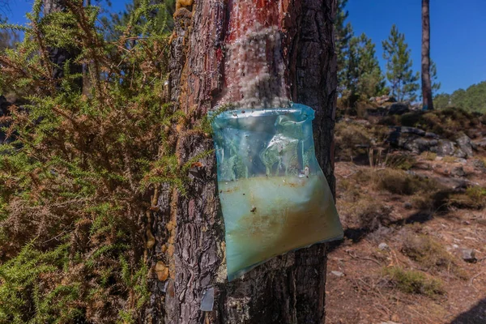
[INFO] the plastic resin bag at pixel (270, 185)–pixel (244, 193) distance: 53 millimeters
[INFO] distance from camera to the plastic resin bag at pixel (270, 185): 751 millimeters
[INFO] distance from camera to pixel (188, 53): 825 millimeters
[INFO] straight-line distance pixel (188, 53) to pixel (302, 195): 378 millimeters
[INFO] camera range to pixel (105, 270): 864 millimeters
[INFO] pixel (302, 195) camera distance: 754 millimeters
